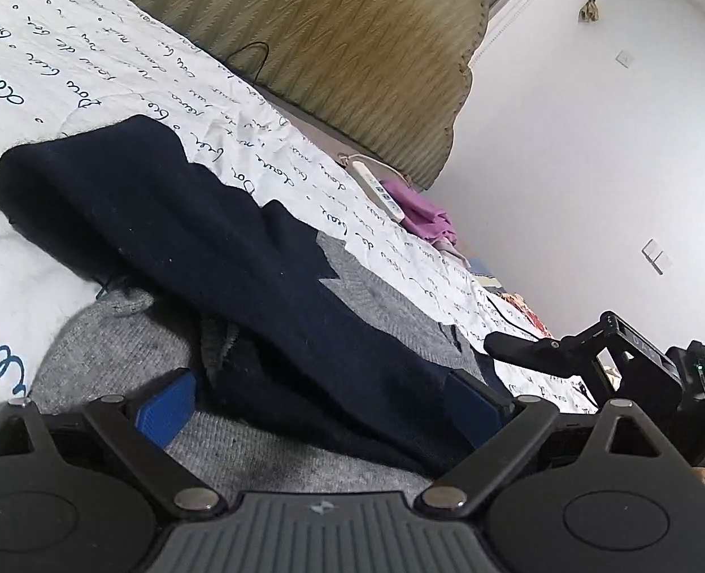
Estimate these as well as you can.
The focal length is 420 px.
Looking at the point at x=317, y=74 and the point at x=669, y=170, what sits nearer the lens is the point at x=317, y=74.
The photo places the point at x=529, y=156 at a depth of 1.93 m.
The point at x=287, y=116 lies at roughly 0.98 m from the camera.
By my estimate, the point at x=319, y=200 is 0.41 m from the camera.
